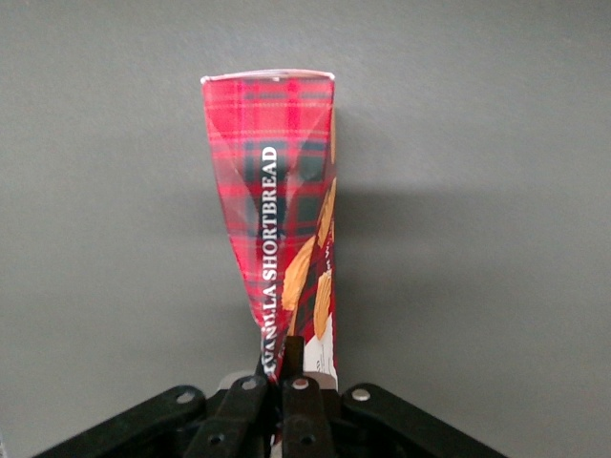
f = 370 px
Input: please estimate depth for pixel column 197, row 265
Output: It's 25.0 cm away.
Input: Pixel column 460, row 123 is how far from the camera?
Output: The depth is 21.8 cm.
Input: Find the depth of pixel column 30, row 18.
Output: Around 22.1 cm.
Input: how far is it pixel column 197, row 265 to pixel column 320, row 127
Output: It comes to 17.0 cm.
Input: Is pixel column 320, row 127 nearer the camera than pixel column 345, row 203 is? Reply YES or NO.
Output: YES.
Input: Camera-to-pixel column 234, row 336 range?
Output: I'd say 26.1 cm.
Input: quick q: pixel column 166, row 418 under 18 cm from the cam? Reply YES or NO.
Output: YES.
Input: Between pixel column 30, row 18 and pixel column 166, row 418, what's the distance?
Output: About 25.1 cm.
